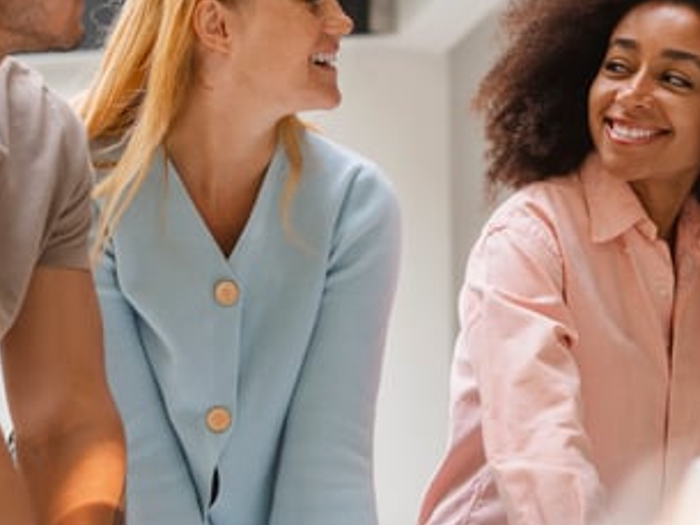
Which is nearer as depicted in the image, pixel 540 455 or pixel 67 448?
pixel 67 448

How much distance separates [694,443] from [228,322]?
564 mm

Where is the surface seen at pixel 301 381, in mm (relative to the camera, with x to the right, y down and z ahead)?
(-56, 139, 1974)

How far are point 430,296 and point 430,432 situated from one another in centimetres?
53

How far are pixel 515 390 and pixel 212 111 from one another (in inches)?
19.8

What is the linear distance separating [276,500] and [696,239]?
615 millimetres

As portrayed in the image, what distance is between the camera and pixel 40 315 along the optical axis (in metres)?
1.52

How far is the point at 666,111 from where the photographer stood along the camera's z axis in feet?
6.81

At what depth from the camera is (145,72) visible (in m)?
2.06

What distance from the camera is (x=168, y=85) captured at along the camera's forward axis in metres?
2.00

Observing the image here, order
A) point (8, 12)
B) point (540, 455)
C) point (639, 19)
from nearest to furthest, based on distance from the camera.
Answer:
point (8, 12) < point (540, 455) < point (639, 19)

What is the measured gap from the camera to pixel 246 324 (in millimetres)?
1976

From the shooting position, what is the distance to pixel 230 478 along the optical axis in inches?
76.4

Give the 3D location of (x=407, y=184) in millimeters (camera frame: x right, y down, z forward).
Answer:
(225, -306, 6613)

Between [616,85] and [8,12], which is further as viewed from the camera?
[616,85]

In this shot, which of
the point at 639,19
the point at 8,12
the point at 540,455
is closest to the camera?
the point at 8,12

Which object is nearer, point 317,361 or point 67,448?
point 67,448

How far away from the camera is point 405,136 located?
21.8 ft

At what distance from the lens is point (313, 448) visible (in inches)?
76.4

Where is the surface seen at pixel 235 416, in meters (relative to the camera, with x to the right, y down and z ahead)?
(-0.13, 0.18, 1.94)

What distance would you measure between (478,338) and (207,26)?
50cm

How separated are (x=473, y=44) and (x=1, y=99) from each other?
5.21 m

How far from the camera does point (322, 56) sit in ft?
6.80
